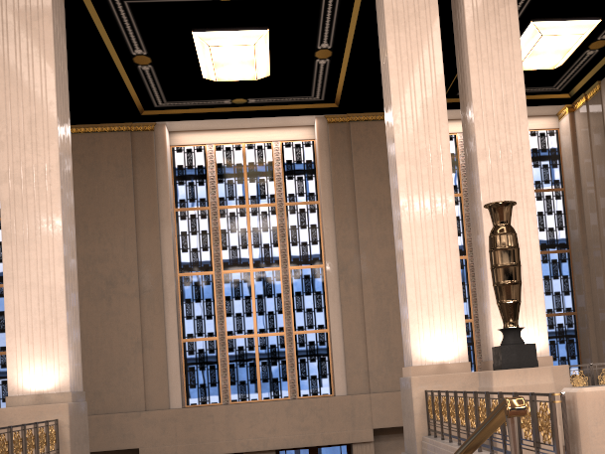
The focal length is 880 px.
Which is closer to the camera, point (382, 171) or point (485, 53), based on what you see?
point (485, 53)

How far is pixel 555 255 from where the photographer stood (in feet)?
60.1

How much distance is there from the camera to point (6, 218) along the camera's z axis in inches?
422

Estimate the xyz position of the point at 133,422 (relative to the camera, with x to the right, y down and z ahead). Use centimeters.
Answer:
(-317, 368, 1650)

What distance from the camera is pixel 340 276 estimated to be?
1747 cm

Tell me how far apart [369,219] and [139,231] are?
4.53 m

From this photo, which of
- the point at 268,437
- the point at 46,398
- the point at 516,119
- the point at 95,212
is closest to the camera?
the point at 46,398

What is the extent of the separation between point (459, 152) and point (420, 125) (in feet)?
25.6

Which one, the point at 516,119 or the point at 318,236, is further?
the point at 318,236

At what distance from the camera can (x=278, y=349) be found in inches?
701

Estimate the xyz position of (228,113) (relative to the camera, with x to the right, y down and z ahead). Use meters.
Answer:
(-1.43, -2.22, 17.77)

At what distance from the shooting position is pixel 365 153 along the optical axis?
705 inches

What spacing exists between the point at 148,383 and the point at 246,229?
3.70 metres

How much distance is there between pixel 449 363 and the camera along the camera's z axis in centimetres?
1053

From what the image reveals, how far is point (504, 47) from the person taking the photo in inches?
444

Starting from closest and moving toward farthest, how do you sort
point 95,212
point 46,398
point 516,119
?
point 46,398
point 516,119
point 95,212

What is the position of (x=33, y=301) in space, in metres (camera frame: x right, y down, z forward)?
(-3.15, 0.89, 10.53)

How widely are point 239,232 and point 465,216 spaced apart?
4734mm

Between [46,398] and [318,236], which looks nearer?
[46,398]

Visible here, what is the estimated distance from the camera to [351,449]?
17.0 meters

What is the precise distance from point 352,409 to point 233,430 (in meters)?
2.29

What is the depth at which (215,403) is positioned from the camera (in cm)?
1756

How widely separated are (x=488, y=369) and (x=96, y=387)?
8.82 m
